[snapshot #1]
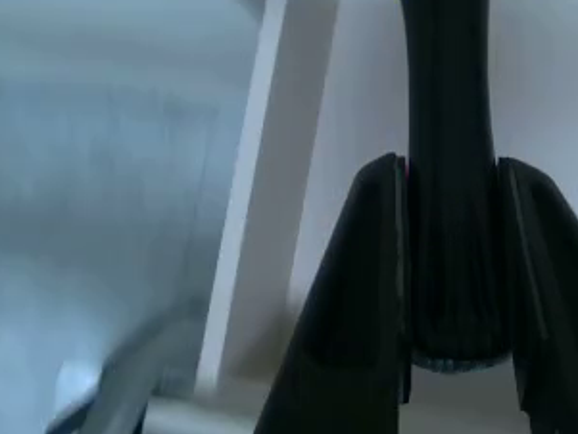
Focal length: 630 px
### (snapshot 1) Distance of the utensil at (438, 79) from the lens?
About 12 centimeters

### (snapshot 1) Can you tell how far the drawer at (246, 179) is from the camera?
About 52 centimeters

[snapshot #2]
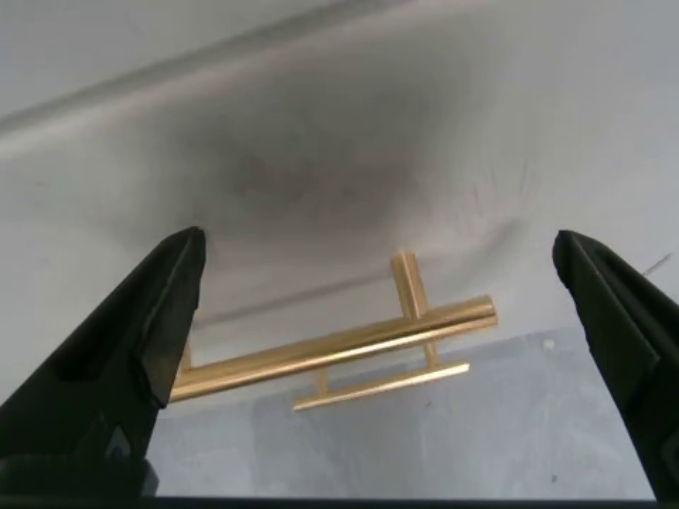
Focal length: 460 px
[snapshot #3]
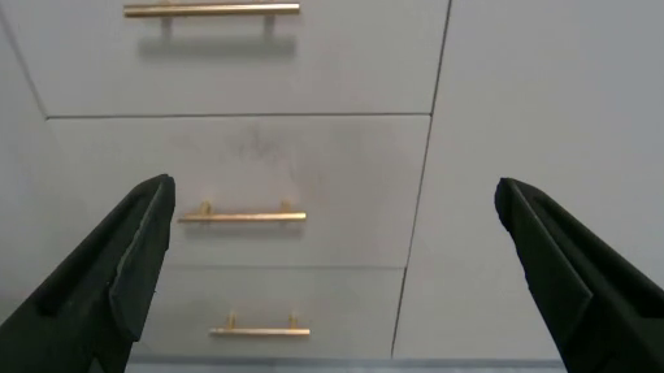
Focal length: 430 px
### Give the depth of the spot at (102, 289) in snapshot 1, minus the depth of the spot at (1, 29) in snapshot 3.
82 centimeters

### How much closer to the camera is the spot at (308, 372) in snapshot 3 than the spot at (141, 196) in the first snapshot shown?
43 centimeters

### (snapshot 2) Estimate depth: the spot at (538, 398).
About 52 centimeters

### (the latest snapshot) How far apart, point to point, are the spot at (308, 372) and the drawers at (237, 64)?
About 55 centimeters

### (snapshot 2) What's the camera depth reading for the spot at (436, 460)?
About 53 centimeters

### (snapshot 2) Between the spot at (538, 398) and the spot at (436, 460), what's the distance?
About 14 centimeters

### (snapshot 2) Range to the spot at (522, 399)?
About 53 centimeters

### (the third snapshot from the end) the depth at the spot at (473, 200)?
About 11 centimeters

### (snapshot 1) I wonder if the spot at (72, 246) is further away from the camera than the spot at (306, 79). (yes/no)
Yes

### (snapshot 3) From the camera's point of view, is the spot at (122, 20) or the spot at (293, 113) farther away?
The spot at (293, 113)

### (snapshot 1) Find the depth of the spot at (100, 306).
About 118 centimeters

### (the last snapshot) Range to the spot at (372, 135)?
About 45 centimeters

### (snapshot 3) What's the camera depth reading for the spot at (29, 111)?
About 41 centimeters

